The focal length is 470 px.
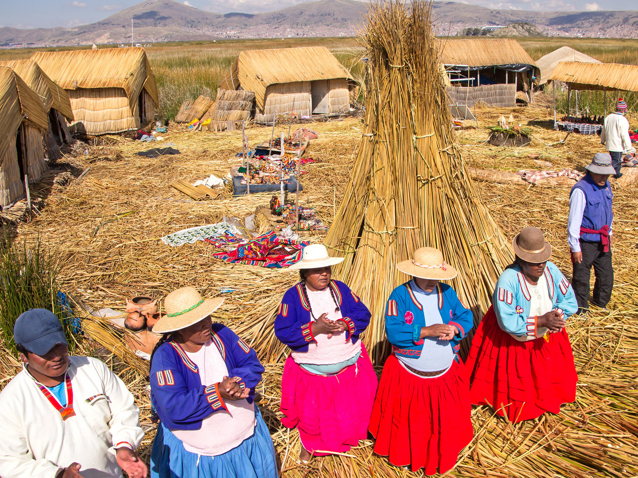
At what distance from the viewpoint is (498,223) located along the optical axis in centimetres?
605

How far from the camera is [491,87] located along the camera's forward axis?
17.4 meters

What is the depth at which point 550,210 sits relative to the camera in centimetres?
663

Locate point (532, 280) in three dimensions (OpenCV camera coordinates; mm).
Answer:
(1214, 238, 2642)

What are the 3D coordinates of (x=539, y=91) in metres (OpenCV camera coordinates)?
(9.17, -6.12, 19.28)

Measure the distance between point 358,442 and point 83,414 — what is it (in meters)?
1.52

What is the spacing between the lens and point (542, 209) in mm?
6647

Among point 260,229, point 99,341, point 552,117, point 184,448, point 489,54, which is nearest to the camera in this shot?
point 184,448

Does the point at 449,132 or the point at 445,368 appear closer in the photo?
the point at 445,368

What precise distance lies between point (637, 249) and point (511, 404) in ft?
11.7

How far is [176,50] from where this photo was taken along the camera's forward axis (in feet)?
138

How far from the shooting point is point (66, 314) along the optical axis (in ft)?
13.0

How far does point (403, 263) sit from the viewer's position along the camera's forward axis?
259 centimetres

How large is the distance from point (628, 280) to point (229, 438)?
166 inches

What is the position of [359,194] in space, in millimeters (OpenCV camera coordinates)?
(284, -308, 3282)

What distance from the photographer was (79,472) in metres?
1.94

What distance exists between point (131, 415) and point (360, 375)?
1190mm

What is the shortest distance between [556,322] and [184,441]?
6.35ft

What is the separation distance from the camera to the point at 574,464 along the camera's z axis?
8.35ft

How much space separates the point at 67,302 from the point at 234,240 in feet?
8.20

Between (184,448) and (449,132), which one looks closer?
(184,448)

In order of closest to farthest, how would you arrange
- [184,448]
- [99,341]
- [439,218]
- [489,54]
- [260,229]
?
1. [184,448]
2. [439,218]
3. [99,341]
4. [260,229]
5. [489,54]

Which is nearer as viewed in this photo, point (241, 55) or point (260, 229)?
point (260, 229)
